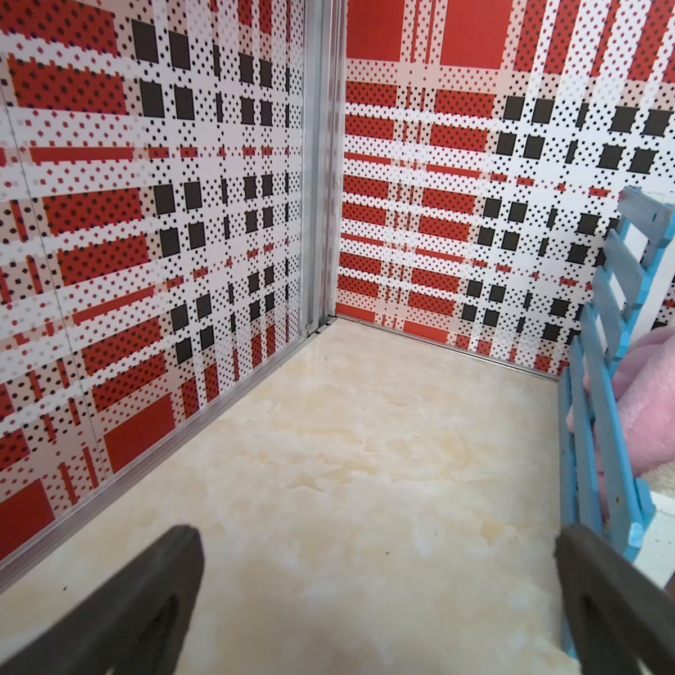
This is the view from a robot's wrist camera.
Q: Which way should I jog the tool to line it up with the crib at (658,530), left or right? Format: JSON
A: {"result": "right"}
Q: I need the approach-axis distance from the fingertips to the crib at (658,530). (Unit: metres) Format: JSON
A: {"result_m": 0.059}
